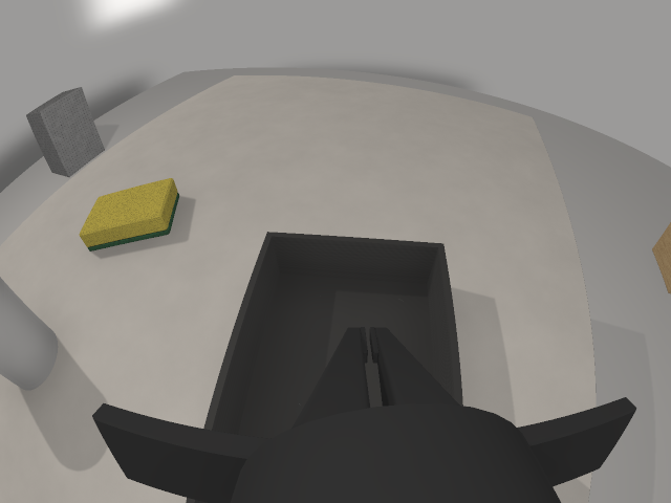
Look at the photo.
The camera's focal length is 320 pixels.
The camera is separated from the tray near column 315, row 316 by 9.0 inches.
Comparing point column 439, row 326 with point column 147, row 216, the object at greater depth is point column 147, row 216.
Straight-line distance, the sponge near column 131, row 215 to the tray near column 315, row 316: 8.8 inches.
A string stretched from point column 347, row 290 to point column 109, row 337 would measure 8.2 inches.
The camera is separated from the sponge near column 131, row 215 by 11.1 inches.
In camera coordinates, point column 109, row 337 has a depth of 8.4 inches.
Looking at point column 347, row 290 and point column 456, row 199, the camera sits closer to point column 347, row 290.
